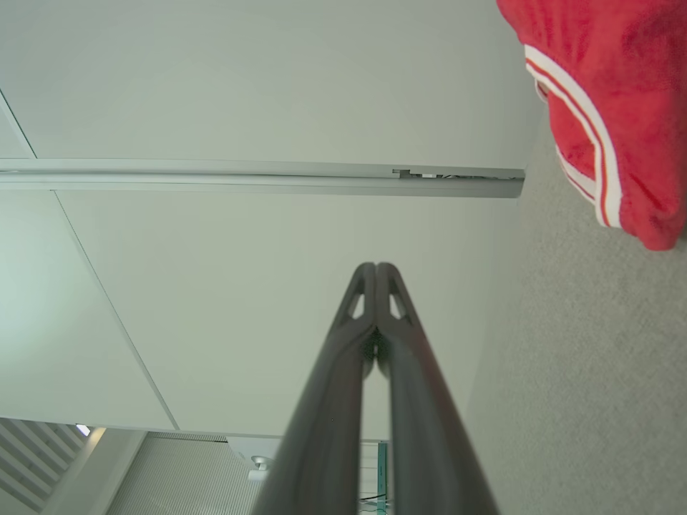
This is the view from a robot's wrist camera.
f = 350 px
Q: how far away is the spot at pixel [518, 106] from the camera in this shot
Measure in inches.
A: 24.0 in
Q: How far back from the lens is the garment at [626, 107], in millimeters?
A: 135 mm
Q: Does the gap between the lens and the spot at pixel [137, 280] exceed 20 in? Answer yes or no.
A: Yes
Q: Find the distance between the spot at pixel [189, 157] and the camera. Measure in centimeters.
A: 77.0 cm
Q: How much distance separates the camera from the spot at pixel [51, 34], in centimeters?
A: 65.9 cm
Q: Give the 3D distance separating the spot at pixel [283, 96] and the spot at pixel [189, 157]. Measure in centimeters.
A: 25.3 cm
